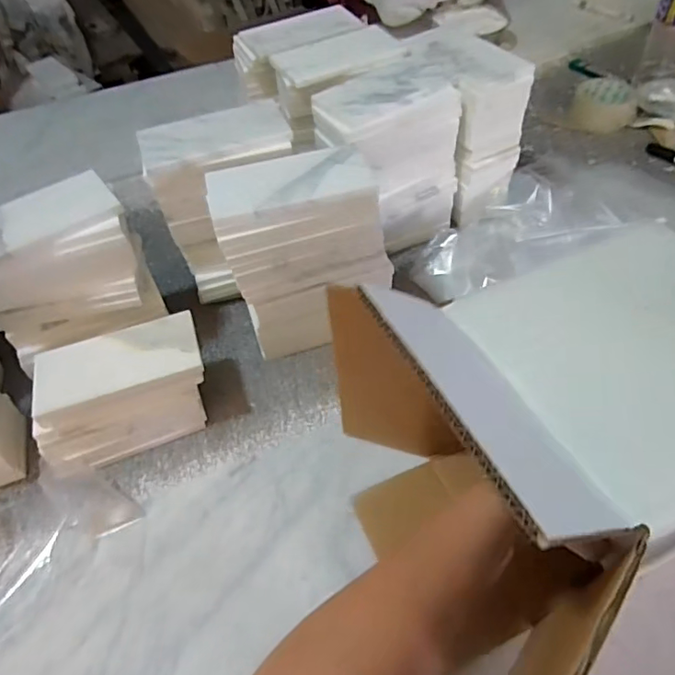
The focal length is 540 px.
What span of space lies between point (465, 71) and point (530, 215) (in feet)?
0.65

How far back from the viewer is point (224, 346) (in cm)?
64.2

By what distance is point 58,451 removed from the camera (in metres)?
0.51

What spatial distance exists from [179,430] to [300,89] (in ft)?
1.37

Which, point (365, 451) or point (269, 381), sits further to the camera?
point (269, 381)

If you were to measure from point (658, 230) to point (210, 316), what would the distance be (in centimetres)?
48.7

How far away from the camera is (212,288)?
66.3cm

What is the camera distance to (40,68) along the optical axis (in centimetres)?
155.5

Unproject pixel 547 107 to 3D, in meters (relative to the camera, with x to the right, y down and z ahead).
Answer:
(0.371, -0.406, 0.955)

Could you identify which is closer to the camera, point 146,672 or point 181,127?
point 146,672

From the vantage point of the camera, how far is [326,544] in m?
0.47

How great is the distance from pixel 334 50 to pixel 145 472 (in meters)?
0.54

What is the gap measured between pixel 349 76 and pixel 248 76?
16.3cm

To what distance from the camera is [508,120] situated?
65.3 cm

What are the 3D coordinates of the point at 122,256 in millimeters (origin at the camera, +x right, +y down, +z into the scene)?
(-204, -77, 515)

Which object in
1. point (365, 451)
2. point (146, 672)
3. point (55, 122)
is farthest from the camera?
point (55, 122)

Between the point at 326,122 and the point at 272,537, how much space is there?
0.43 metres

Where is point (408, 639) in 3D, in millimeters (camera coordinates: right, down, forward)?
(38, 160, 288)

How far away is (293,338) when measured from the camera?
623mm

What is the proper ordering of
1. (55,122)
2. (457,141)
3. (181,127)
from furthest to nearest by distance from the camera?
(55,122), (457,141), (181,127)

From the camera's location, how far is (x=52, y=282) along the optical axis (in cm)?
51.7

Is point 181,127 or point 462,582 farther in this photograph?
point 181,127

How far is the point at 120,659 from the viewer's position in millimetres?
426
